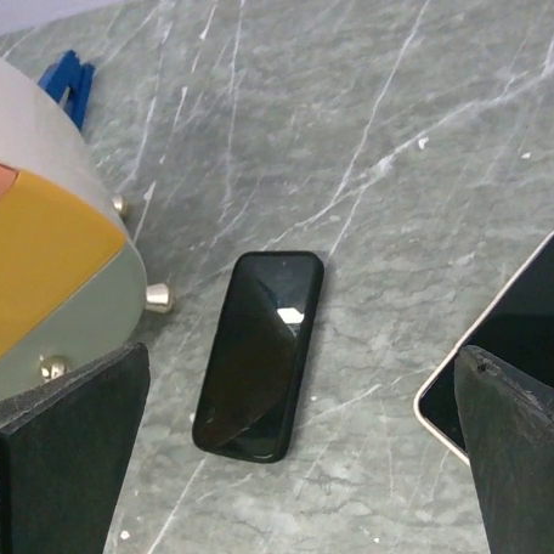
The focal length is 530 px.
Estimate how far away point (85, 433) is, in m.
0.11
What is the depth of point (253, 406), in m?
0.36
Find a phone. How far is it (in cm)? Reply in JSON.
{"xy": [242, 428], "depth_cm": 35.5}
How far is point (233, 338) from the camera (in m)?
0.39
